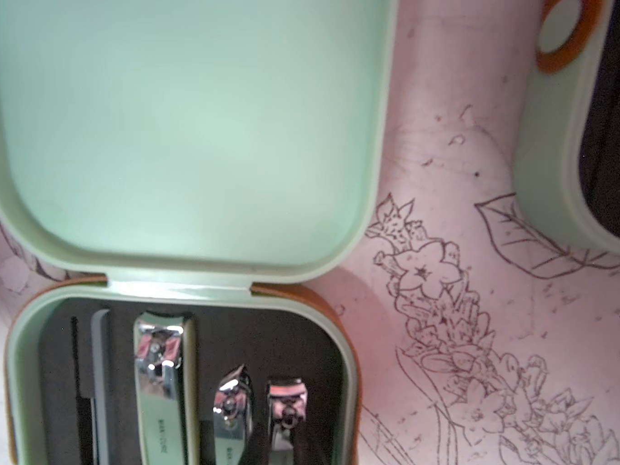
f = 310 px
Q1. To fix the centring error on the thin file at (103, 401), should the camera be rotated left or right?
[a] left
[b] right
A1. [a] left

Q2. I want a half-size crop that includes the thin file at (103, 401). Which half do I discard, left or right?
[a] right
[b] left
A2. [a] right

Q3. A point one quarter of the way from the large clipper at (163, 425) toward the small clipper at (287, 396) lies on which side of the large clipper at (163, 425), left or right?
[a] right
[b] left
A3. [a] right

